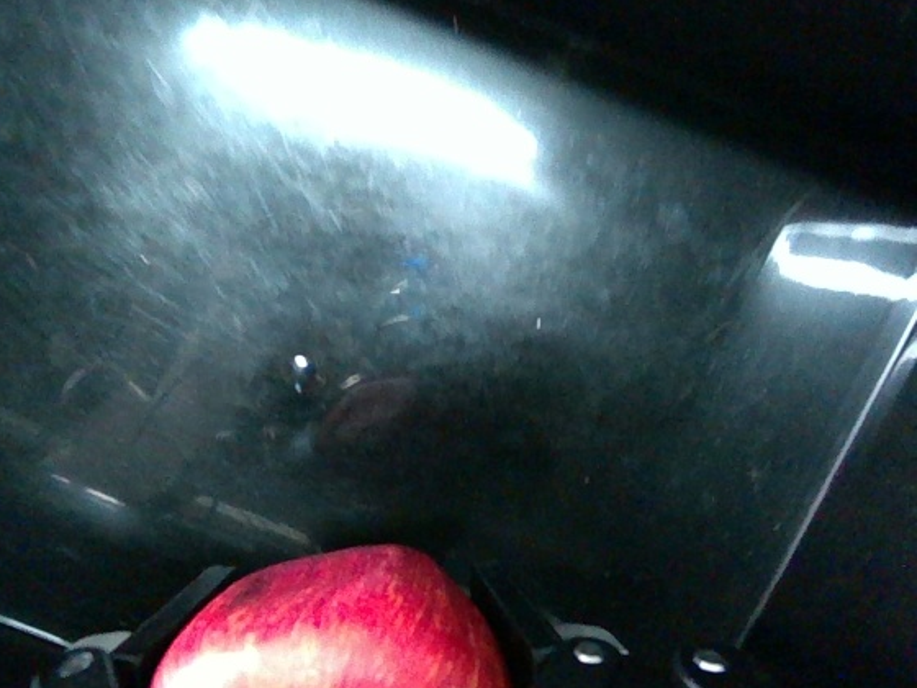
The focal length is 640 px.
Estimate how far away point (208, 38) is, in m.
0.161
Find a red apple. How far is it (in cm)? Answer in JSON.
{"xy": [354, 639], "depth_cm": 10.2}
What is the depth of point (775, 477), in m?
0.175
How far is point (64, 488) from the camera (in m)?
0.185
